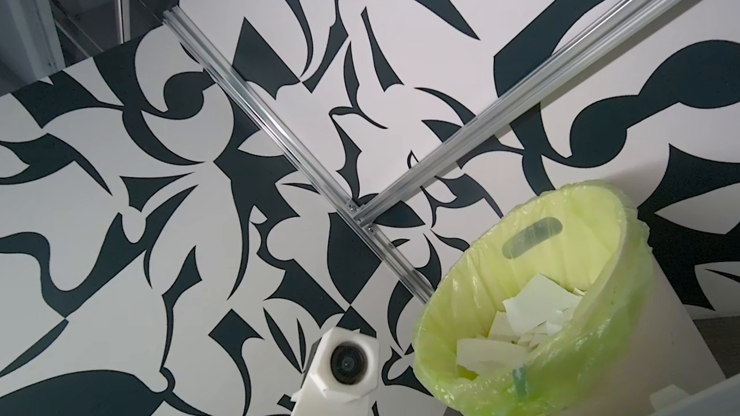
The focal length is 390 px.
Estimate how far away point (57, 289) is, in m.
0.584
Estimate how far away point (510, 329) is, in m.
0.513
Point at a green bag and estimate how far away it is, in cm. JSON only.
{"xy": [572, 236], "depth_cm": 48.8}
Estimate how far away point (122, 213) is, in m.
0.651
